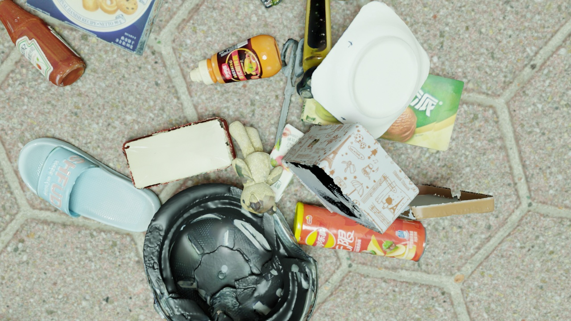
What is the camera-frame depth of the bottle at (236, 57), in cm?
65.6
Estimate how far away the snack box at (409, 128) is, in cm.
66.1
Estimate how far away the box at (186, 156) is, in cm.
66.4
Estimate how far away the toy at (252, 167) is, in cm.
62.4
